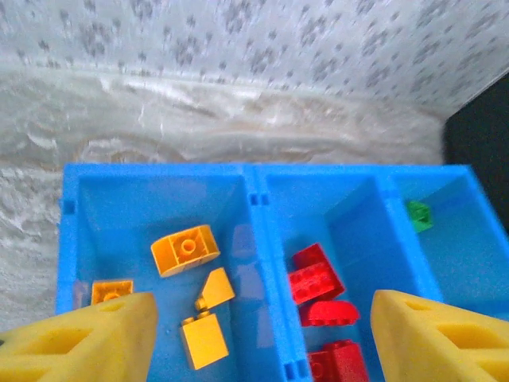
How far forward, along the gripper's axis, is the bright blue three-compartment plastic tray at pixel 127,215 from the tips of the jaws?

Approx. 19.7 cm

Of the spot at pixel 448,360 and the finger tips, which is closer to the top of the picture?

The finger tips

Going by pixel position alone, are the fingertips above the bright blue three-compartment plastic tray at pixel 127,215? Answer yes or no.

No

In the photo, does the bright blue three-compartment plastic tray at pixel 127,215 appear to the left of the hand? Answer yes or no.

Yes

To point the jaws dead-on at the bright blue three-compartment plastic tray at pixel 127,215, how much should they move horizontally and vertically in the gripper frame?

13.3 cm left, 8.2 cm down

